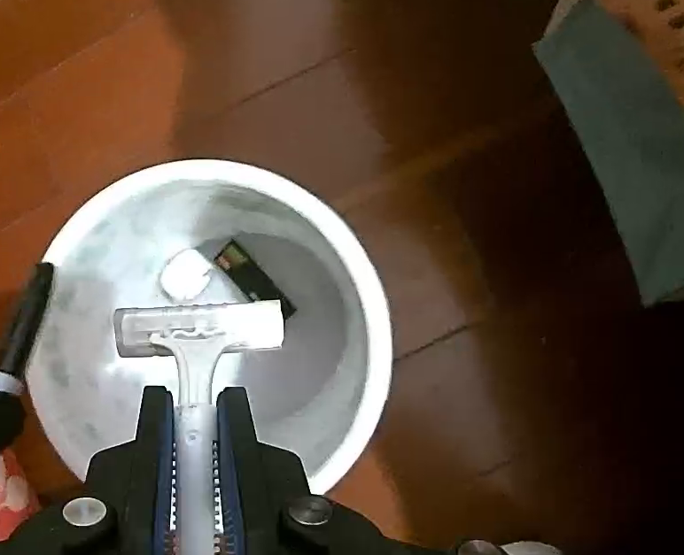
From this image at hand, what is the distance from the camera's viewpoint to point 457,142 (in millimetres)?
432

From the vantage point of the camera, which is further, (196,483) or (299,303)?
(299,303)

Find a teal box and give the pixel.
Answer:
(660, 164)

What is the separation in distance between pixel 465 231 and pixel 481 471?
194 mm

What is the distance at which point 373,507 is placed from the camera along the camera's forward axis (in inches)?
16.73

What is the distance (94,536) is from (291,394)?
13.50 inches

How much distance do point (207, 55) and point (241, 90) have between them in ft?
0.150

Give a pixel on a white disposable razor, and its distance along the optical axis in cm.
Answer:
[198, 331], 12.6 cm

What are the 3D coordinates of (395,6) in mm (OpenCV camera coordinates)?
(59, -230, 434)

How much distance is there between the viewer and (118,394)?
31.9cm

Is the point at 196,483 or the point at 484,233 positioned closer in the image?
the point at 196,483

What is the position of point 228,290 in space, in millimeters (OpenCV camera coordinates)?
(-88, 10, 415)

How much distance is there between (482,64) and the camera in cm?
43.3

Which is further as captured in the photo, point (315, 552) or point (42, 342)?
point (42, 342)

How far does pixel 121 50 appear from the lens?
0.430 meters

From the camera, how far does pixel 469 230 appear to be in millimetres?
431

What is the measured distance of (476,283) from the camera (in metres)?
0.431

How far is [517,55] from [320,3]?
17.7cm

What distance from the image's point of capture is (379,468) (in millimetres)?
427
